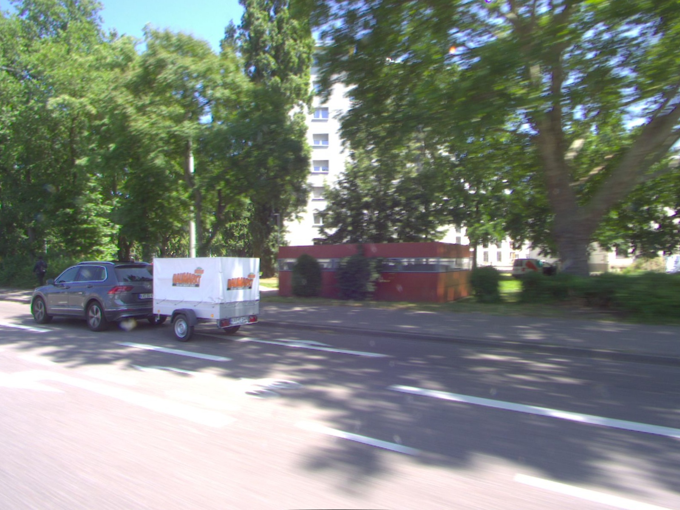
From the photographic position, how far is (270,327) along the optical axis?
35.1 feet

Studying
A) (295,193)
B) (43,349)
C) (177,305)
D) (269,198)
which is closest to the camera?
(43,349)

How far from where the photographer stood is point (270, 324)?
10.7m

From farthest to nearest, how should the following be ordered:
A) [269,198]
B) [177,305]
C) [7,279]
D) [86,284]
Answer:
[7,279] > [269,198] > [86,284] > [177,305]

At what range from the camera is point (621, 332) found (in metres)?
8.61

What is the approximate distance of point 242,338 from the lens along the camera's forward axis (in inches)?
347

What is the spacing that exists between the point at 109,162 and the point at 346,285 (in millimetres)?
11630

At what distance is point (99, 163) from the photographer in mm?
18140

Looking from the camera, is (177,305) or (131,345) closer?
(131,345)

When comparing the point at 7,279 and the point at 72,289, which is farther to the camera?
the point at 7,279

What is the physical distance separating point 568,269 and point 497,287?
2.13m

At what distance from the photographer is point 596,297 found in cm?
1114

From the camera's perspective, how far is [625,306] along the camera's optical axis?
32.4 ft

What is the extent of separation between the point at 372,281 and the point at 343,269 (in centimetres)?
154

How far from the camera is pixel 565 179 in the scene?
1282 centimetres

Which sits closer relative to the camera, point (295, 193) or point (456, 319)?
point (456, 319)

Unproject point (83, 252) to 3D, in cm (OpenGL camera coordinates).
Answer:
(-1576, 15, -2552)

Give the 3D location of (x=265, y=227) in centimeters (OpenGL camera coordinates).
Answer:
(-640, 225, -3569)

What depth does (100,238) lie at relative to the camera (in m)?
25.4

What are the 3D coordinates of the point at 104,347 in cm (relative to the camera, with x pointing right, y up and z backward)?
(-442, -167, -779)

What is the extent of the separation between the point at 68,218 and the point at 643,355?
1055 inches

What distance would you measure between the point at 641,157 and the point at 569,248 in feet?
9.82

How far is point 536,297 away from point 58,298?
13.3m
